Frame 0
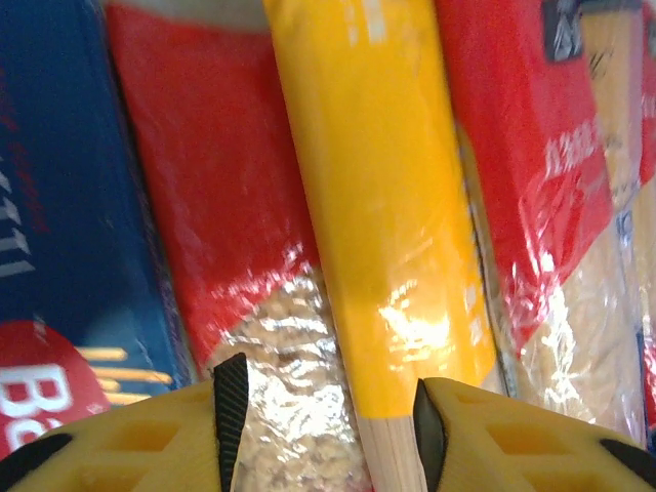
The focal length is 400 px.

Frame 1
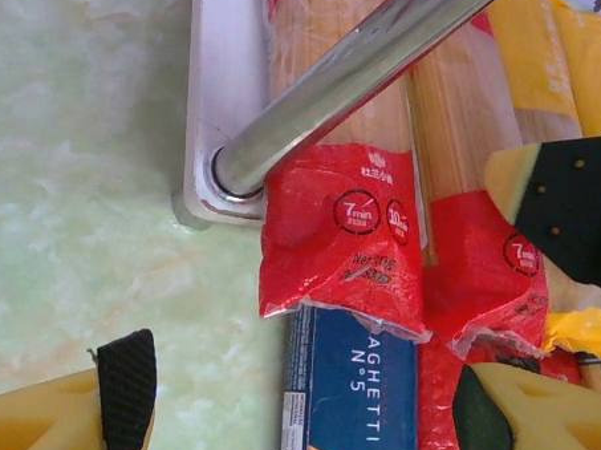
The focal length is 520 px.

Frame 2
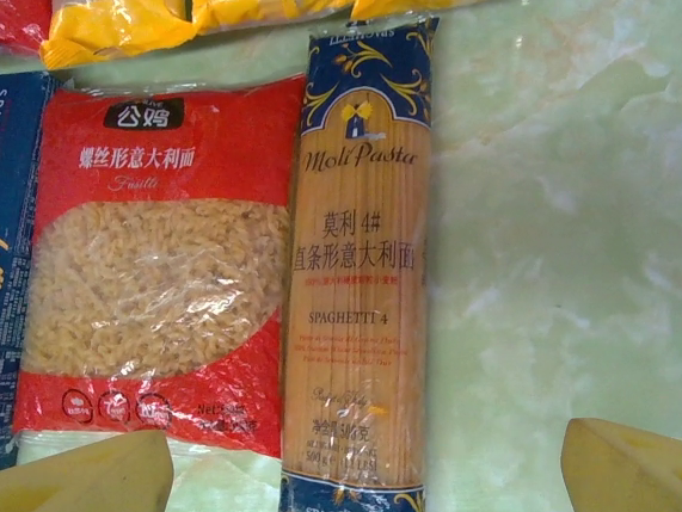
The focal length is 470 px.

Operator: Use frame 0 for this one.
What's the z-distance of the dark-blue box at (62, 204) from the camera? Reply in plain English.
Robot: Measured from the camera, the dark-blue box at (62, 204) is 10.8 cm away.
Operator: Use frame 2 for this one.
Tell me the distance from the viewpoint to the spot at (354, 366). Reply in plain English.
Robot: The z-distance from the camera to the spot at (354, 366) is 23.4 cm.
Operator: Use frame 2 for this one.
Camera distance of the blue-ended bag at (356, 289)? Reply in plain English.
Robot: Measured from the camera, the blue-ended bag at (356, 289) is 24.2 cm away.
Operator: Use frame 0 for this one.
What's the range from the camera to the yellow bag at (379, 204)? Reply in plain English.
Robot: The camera is separated from the yellow bag at (379, 204) by 12.1 cm.
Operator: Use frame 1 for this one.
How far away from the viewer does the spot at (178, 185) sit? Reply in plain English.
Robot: The depth of the spot at (178, 185) is 29.5 cm.
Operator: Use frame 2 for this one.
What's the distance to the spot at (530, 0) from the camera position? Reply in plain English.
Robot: The photo places the spot at (530, 0) at a depth of 28.5 cm.
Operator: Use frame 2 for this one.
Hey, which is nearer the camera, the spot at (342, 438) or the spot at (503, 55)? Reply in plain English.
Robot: Checking the spot at (342, 438) against the spot at (503, 55), the one with less depth is the spot at (342, 438).
